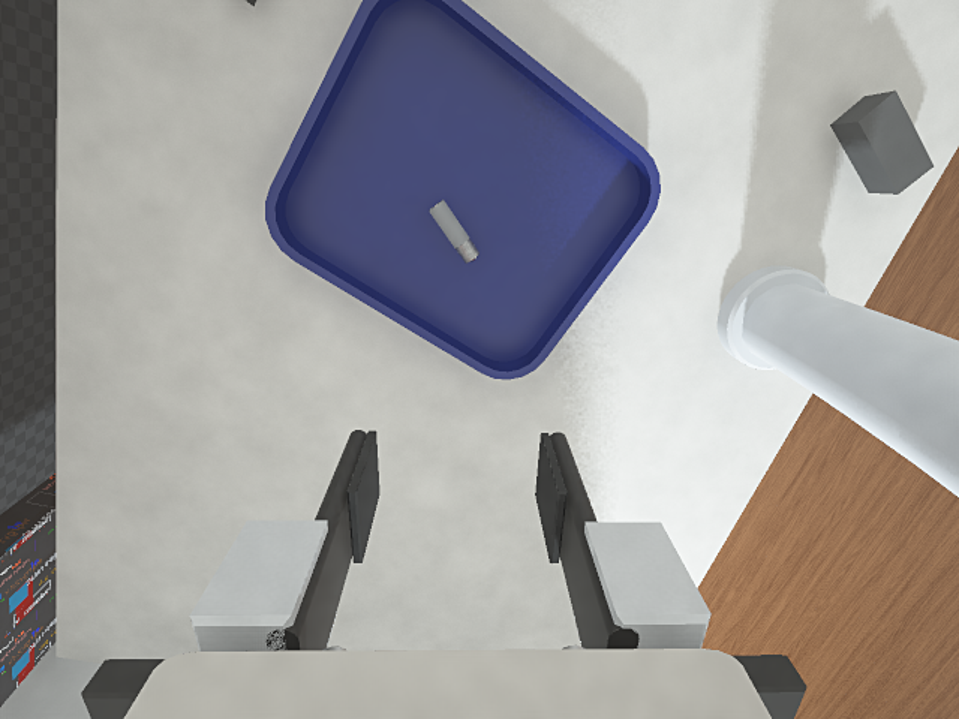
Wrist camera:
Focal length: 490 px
Compute the distance along the gripper's forward axis from the finger tips to the surface at (851, 147).
Options: 0.57m | 0.29m
Answer: 0.29m
I need the approach-axis distance from the fingertips to the tray seen at (475, 152).
Options: 0.19m | 0.44m | 0.29m
Answer: 0.29m
Would you say the block seen at (883, 144) is less than 0.6m from the gripper's fingertips?
Options: No | Yes
Answer: Yes
Do I correct left or right to get aligned with the tray seen at (475, 152)?
Options: left | right
Answer: right
Going 0.4m along the direction the fingers point: short of the surface at (782, 270) still?
Options: Yes | No
Answer: No
